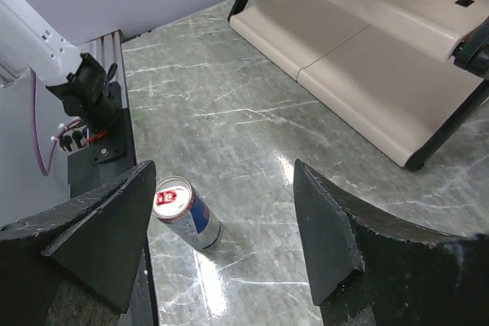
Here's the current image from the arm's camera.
Prompt: Turn this photo upside down. Is the gripper then to the left or right of the top tier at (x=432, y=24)?
Response: right

Prompt: If the robot turns its camera a little to the left, does the top tier move toward the middle of the view?
Response: no

